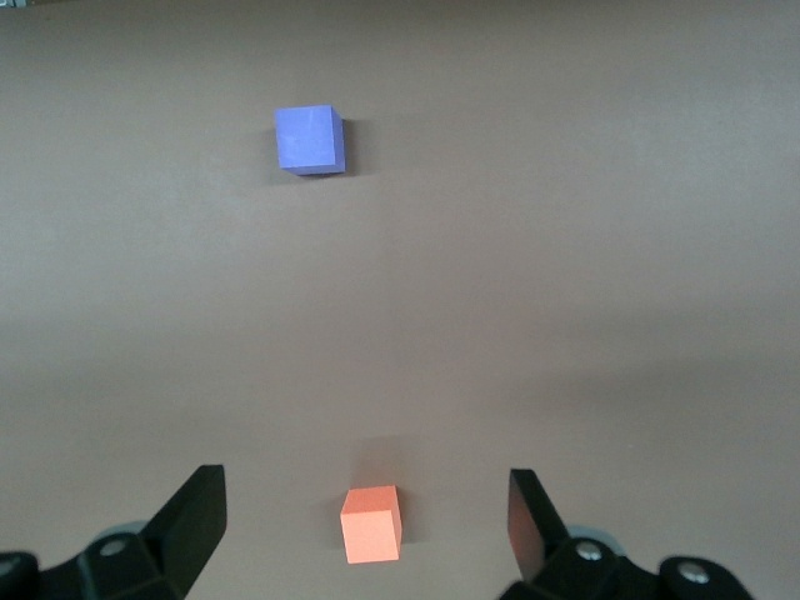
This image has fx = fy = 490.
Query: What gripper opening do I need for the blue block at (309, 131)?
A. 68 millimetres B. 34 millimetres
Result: A. 68 millimetres
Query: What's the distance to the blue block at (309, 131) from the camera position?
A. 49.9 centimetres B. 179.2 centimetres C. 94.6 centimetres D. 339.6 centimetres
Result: A. 49.9 centimetres
